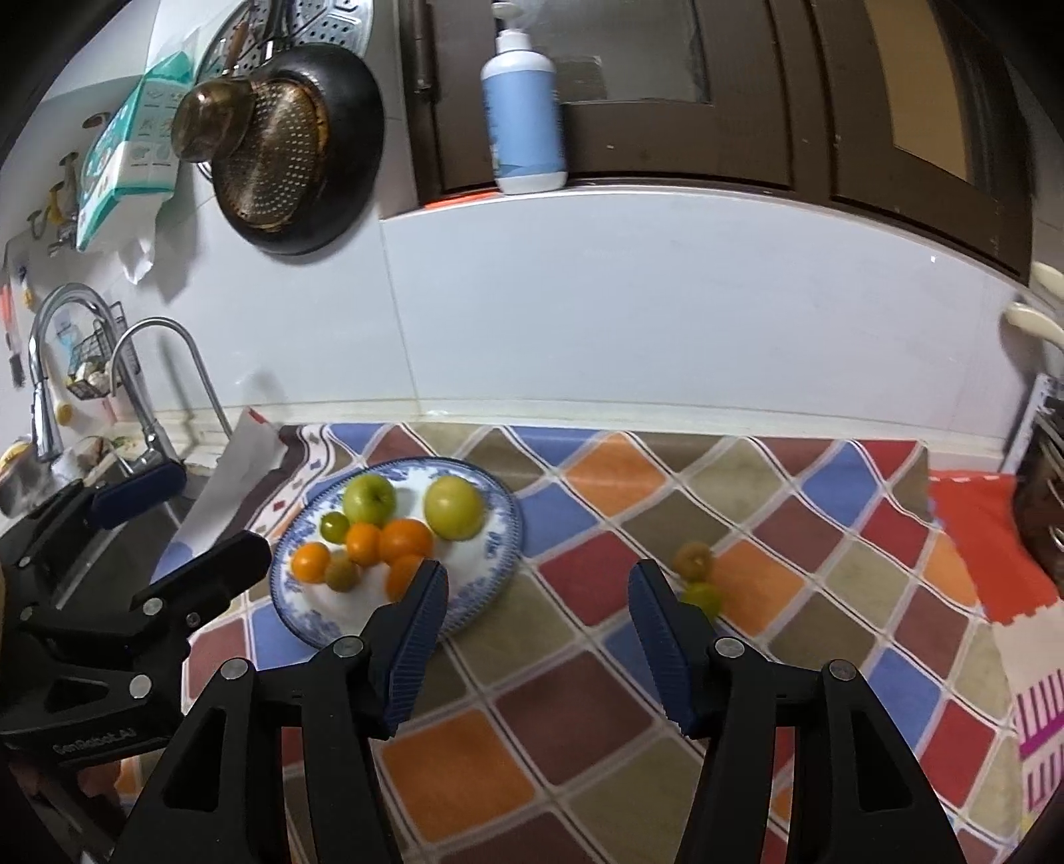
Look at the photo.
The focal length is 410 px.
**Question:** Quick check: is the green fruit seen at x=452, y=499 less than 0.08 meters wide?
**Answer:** yep

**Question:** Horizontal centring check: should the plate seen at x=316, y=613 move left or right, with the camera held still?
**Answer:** right

